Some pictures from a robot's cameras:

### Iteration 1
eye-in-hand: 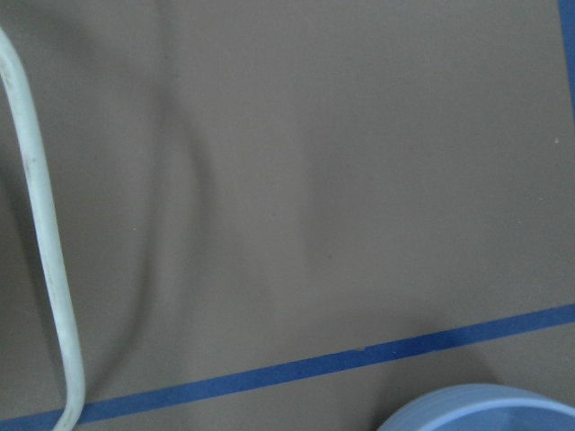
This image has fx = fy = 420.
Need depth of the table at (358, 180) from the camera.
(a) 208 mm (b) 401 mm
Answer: (a)
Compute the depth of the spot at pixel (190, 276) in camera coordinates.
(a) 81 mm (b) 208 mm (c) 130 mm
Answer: (b)
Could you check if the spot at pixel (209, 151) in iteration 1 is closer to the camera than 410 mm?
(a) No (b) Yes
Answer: (b)

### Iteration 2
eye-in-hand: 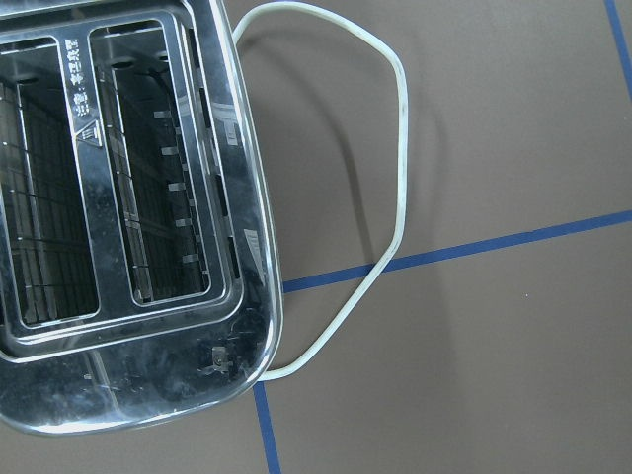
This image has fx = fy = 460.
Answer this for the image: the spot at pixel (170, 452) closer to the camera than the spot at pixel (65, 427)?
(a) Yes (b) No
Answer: (b)

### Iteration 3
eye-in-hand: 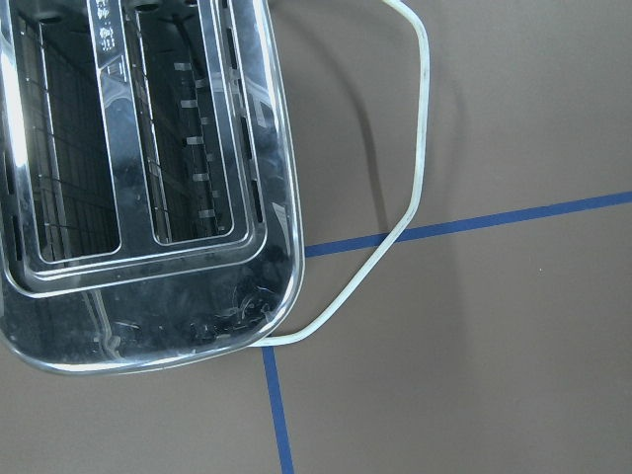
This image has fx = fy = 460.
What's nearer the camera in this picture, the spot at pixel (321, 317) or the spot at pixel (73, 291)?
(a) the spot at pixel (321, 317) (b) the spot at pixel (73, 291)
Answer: (b)
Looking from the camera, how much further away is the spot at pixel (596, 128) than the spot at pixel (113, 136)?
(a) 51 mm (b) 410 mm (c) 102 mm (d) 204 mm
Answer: (d)
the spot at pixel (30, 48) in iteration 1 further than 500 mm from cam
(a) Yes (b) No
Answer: (b)
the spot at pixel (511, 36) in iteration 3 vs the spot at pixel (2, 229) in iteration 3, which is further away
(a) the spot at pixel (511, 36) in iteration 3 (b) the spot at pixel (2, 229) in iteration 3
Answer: (a)
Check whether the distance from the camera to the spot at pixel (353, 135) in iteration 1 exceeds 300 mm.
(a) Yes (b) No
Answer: (b)
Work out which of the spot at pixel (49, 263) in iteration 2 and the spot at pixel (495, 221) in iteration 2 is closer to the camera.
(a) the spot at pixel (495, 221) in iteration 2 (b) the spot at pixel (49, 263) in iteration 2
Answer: (b)
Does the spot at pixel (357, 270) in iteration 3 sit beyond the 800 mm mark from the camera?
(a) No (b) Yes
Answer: (a)
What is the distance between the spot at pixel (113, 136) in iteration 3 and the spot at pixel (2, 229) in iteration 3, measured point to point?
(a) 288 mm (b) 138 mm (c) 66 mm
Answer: (c)
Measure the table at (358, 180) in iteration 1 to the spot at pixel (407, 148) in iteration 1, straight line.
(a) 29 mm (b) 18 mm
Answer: (a)
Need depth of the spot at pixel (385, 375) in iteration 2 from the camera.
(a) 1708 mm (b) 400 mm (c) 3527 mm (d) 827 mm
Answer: (b)
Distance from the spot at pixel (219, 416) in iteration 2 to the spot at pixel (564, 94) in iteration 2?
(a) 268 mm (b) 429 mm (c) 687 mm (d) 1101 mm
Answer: (b)
